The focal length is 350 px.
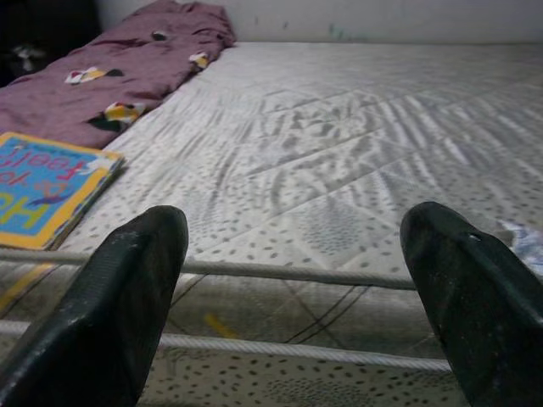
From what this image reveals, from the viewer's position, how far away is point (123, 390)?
6.5cm

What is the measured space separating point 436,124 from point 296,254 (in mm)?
442

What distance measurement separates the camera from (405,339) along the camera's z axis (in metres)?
0.300

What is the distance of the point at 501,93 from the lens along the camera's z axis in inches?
31.25

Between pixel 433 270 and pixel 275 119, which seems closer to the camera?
pixel 433 270

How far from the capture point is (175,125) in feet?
2.102

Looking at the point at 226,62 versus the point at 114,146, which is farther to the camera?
the point at 226,62

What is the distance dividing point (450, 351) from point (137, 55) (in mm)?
1171

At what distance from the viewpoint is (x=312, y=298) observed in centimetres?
30.6

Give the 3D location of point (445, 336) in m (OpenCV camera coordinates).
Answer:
(0.039, 0.030, 0.078)

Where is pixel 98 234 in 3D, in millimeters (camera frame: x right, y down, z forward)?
(-185, 32, 369)

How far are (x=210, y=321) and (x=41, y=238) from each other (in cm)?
19.8

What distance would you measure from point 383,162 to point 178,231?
1.467ft

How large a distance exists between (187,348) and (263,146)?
1.076ft

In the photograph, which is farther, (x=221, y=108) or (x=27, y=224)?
(x=221, y=108)

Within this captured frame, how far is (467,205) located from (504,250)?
0.379m

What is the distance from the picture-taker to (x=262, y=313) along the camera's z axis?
311 mm

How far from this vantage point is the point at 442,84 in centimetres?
85.4

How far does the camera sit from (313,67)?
101.7 cm

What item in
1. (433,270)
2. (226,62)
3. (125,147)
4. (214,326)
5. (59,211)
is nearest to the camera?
(433,270)

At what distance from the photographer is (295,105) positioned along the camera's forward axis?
28.46 inches

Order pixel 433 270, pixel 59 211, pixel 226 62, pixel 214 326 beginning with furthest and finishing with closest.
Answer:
pixel 226 62 > pixel 59 211 > pixel 214 326 > pixel 433 270

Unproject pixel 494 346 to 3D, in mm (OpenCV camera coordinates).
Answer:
(39, 25, 61)
